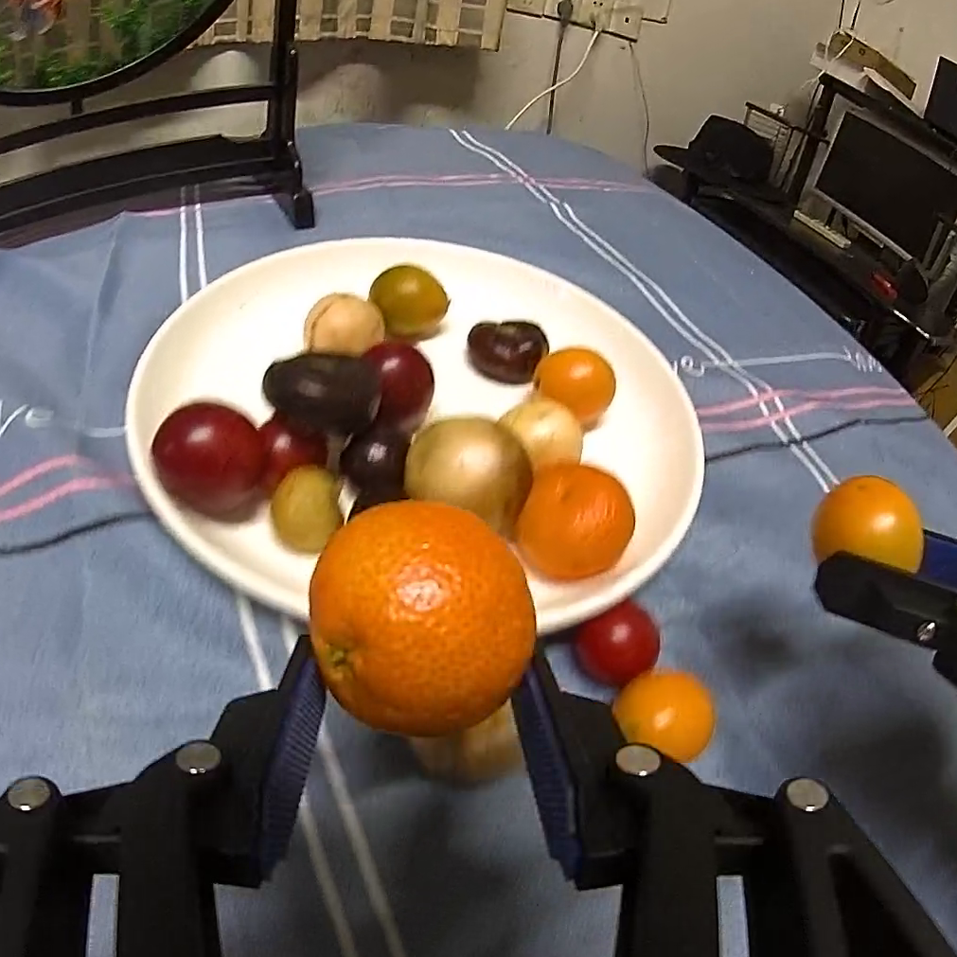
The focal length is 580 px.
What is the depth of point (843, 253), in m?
0.85
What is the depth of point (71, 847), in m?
0.06
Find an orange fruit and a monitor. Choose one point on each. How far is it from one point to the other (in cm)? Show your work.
Orange fruit: at (423, 615), depth ~ 9.3 cm
Monitor: at (859, 179), depth ~ 97.4 cm
Gap across the image ~ 139.2 cm
Depth gap = 97.4 - 9.3 = 88.1 cm
Distance = sqrt(gap across the image**2 + depth gap**2) = sqrt(139.2**2 + 88.1**2) = 164.7 cm
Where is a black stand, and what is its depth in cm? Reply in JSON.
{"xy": [250, 158], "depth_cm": 41.7}
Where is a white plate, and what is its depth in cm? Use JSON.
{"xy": [213, 350], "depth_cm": 26.9}
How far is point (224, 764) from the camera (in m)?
0.07
